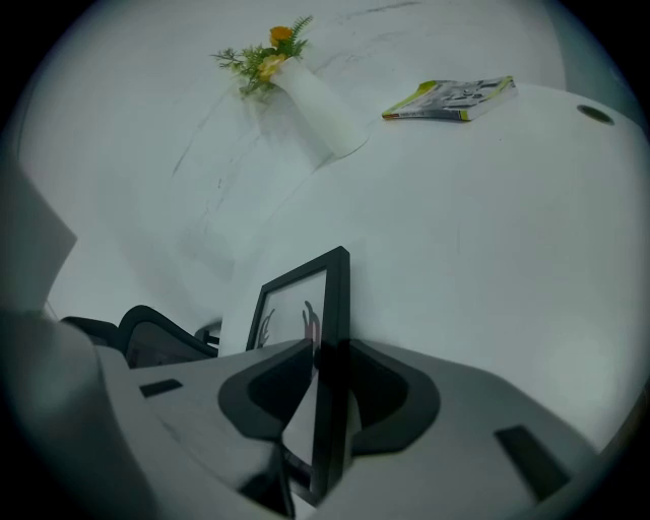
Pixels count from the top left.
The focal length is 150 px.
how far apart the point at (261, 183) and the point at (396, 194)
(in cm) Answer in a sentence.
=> The actual distance between the point at (261, 183) and the point at (396, 194) is close to 37.0 cm.
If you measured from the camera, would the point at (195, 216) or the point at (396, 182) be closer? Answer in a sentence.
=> Weighing the point at (195, 216) against the point at (396, 182) for camera distance, the nearer is the point at (396, 182).
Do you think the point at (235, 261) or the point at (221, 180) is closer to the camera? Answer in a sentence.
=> Between the point at (221, 180) and the point at (235, 261), the nearer to the camera turns out to be the point at (221, 180).
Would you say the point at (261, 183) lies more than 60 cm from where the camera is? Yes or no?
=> No
